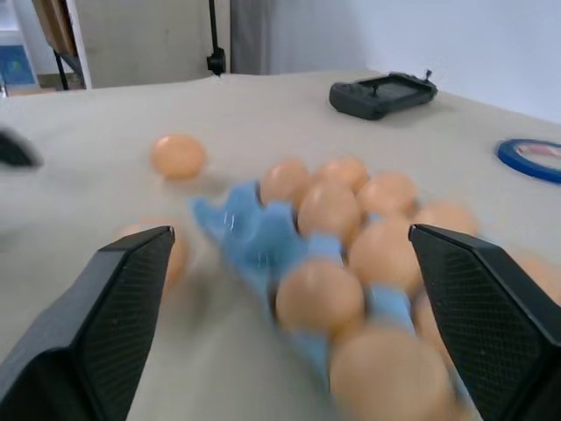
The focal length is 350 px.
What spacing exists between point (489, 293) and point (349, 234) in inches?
5.86

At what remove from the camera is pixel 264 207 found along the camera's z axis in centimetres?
25.4

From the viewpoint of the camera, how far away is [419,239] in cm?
9.9

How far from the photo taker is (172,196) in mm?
308

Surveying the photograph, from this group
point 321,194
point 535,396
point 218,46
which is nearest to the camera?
point 535,396

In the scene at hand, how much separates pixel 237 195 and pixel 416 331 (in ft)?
0.507

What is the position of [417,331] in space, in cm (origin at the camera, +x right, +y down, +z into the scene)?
(6.7, 5.8, 16.1)

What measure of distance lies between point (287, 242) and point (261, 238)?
0.060 ft

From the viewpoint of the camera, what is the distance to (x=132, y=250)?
0.076 metres

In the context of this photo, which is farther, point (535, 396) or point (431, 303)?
point (431, 303)

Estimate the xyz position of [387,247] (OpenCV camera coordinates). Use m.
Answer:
(0.062, 0.021, 0.191)

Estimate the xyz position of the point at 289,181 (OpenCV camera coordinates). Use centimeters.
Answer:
(1.1, -2.1, 25.7)

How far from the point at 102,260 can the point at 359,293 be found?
127 mm

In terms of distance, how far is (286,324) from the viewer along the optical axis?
17.0 cm

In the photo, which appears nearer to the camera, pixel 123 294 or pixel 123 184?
pixel 123 294

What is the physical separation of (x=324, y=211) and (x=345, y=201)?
1.6 cm

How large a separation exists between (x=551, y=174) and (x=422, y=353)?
1.197ft

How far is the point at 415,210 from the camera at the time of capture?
0.809ft

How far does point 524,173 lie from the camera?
0.402 metres

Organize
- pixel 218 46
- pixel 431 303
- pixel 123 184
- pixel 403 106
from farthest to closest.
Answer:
1. pixel 218 46
2. pixel 403 106
3. pixel 123 184
4. pixel 431 303

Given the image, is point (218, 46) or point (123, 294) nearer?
point (123, 294)

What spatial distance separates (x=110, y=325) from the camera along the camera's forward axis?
0.207ft

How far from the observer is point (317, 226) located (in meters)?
0.219
